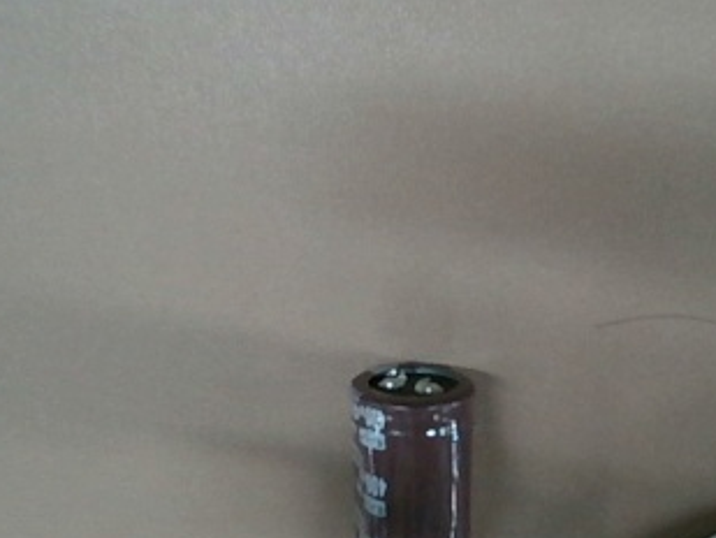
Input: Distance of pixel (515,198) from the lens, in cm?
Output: The depth is 21.4 centimeters.
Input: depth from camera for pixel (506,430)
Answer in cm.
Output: About 22.6 centimeters from the camera.
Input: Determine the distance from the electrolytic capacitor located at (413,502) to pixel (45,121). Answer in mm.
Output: The distance is about 129 millimeters.
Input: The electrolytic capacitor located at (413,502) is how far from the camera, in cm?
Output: That's 20.3 centimeters.
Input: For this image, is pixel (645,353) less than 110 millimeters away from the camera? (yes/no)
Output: no
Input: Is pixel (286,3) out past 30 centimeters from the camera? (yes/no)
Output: no
